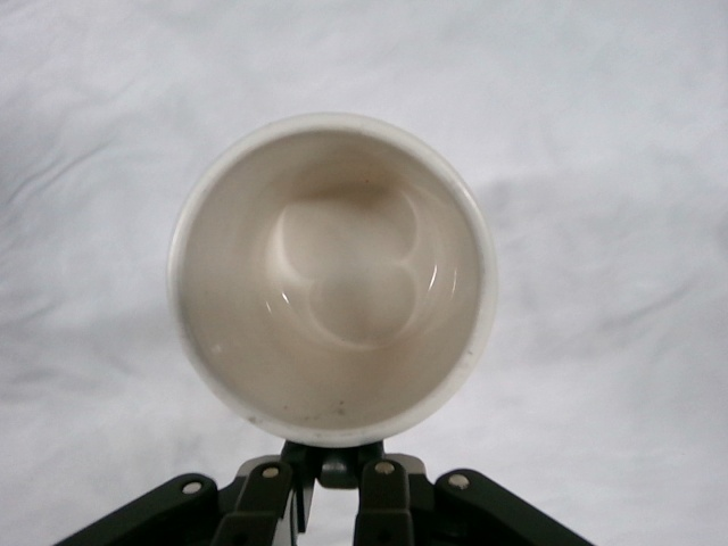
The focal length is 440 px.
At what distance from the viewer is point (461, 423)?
12.20 inches

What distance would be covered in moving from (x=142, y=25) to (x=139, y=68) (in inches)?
1.14

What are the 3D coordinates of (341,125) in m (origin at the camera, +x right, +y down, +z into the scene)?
(-0.007, -0.043, 0.128)

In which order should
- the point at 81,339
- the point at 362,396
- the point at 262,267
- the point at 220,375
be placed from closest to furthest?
1. the point at 220,375
2. the point at 362,396
3. the point at 262,267
4. the point at 81,339

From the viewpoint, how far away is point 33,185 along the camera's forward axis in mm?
319

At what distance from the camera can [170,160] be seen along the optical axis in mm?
312

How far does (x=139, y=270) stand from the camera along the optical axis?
32.0 cm

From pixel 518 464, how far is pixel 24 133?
42.7 centimetres

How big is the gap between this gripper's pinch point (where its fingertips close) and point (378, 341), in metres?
0.046

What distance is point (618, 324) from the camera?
29.9cm

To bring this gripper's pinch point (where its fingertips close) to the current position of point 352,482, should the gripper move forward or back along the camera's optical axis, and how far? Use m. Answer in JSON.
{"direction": "back", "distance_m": 0.023}

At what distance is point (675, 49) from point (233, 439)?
404mm

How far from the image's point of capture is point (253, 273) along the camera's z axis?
17.4 centimetres

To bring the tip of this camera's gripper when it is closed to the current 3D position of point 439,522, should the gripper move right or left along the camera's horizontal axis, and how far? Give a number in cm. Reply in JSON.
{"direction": "right", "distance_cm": 2.8}

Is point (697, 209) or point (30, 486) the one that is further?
point (30, 486)

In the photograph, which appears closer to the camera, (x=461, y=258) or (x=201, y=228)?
(x=201, y=228)

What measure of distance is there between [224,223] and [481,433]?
0.244 m

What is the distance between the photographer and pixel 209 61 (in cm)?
30.3

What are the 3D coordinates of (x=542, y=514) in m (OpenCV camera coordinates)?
(0.039, 0.053, 0.097)

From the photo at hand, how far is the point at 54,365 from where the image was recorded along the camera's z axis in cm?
33.1

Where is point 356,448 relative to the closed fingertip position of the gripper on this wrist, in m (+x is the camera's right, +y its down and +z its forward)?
(0.008, -0.005, -0.025)

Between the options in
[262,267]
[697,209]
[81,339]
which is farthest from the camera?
[81,339]

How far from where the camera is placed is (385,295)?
0.639ft

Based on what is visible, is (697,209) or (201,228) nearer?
(201,228)

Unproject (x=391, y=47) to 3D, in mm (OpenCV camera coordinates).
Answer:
(17, -152, 292)

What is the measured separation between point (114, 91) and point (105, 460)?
27.5 centimetres
